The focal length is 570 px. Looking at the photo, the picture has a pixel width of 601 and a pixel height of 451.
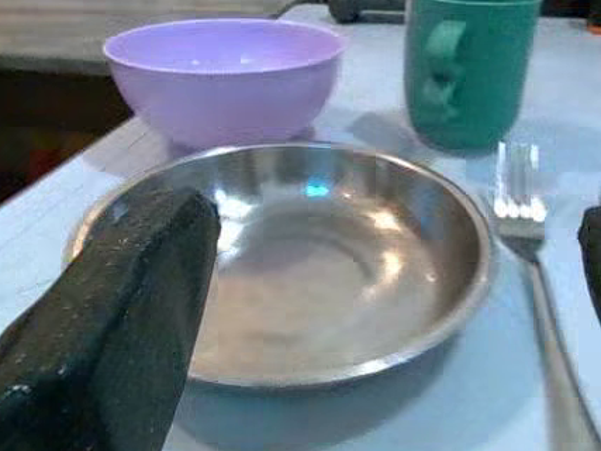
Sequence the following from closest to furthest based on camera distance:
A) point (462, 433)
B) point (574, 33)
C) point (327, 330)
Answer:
point (462, 433)
point (327, 330)
point (574, 33)

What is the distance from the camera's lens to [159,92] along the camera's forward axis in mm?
309

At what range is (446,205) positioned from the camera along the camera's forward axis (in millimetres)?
252

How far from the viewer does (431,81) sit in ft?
1.05

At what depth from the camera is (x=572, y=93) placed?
461 mm

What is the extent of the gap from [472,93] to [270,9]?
501 mm

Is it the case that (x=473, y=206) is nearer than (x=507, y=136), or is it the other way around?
(x=473, y=206)

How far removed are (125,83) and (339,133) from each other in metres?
0.14

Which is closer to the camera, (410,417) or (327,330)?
(410,417)

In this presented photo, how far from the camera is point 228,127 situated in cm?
31.4

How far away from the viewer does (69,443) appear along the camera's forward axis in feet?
0.20

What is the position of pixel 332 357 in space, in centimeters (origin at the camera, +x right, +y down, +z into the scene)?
(1.2, 4.8, 21.2)

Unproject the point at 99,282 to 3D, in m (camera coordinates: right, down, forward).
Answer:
(-0.023, 0.007, 0.070)

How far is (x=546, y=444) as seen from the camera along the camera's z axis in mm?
180

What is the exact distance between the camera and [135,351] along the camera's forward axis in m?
0.07

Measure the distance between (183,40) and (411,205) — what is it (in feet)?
0.73

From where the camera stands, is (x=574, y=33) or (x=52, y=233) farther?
(x=574, y=33)

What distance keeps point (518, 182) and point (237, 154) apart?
0.15 meters

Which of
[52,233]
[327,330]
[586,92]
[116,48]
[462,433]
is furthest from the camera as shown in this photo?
[586,92]

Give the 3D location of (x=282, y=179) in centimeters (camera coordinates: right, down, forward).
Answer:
(-0.9, -2.4, 29.4)

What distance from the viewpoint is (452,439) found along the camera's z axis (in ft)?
0.60

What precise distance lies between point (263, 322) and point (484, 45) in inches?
7.66

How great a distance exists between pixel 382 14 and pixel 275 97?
459 mm
